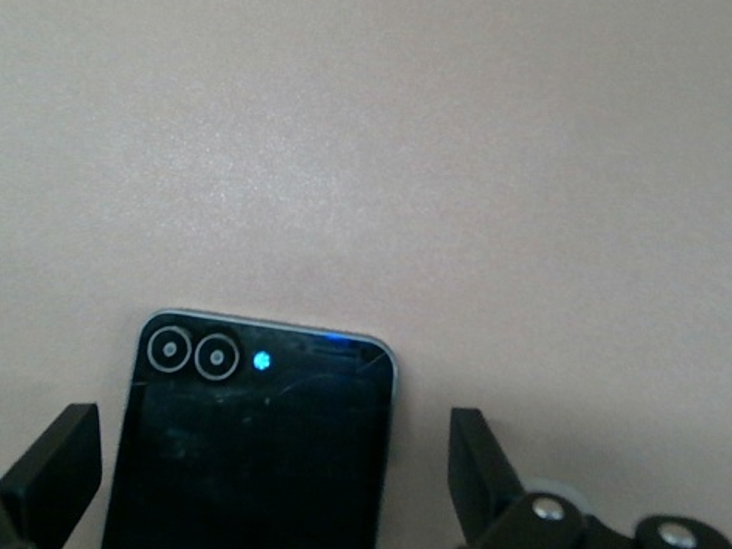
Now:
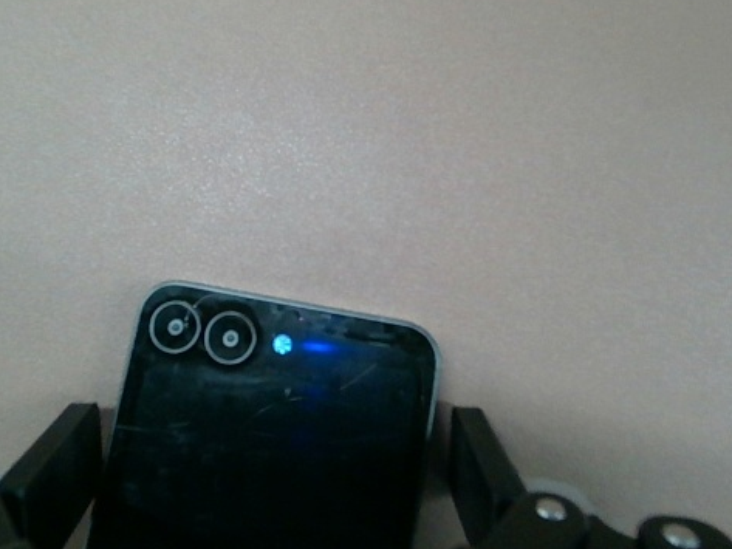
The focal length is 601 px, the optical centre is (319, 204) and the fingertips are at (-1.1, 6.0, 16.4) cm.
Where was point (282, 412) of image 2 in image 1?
[263, 418]
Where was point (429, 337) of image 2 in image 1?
[388, 350]
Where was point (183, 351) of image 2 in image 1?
[177, 370]
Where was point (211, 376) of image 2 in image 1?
[201, 390]
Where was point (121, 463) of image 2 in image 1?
[127, 465]
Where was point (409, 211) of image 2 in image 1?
[372, 237]
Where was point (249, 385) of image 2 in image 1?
[234, 396]
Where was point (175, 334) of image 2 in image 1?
[170, 355]
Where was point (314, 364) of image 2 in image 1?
[289, 376]
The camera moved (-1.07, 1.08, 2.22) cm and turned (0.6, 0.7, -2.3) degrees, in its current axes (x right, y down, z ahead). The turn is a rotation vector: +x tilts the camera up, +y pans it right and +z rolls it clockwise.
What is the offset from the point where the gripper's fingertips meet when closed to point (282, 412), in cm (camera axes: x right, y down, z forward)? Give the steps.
In image 1: (263, 418)
Lens distortion: small
Corrected for the turn = (263, 418) rotated by (-0.6, -0.7, 2.3) degrees = (247, 423)
Parallax in x = 247 − 282 = -35 px
Pixels from centre = 247 − 319 = -72 px
Depth = (focal length × move right − pixels from centre × move ahead) / parallax = (601 × (-1.07) − (-72) × 2.22) / (-35) = (-643.07 − (-159.84)) / (-35) = -483.23 / (-35) = 13.8 cm
Right of the camera = (x − centre x) × depth / focal length = (282 − 319) × 13.8 / 601 = -0.8 cm
Down from the camera = (y − centre y) × depth / focal length = (412 − 204) × 13.8 / 601 = 4.8 cm
From the fingertips = (right, down, depth) − fingertips = (-0.8, 4.8, 13.8) − (-1.1, 6.0, 16.4) = (0.3, -1.2, -2.6) cm
Is that point where the fingertips would close? maybe
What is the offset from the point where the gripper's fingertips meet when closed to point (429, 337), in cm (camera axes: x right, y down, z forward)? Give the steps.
In image 1: (388, 350)
Lens distortion: small
Corrected for the turn = (388, 350) rotated by (-0.6, -0.7, 2.3) degrees = (375, 359)
Parallax in x = 375 − 429 = -54 px
Pixels from centre = 375 − 319 = 56 px
Depth = (focal length × move right − pixels from centre × move ahead) / parallax = (601 × (-1.07) − 56 × 2.22) / (-54) = (-643.07 − 124.32) / (-54) = -767.39 / (-54) = 14.2 cm
Right of the camera = (x − centre x) × depth / focal length = (429 − 319) × 14.2 / 601 = 2.6 cm
Down from the camera = (y − centre y) × depth / focal length = (337 − 204) × 14.2 / 601 = 3.1 cm
From the fingertips = (right, down, depth) − fingertips = (2.6, 3.1, 14.2) − (-1.1, 6.0, 16.4) = (3.7, -2.9, -2.2) cm
Is that point where the fingertips would close? no
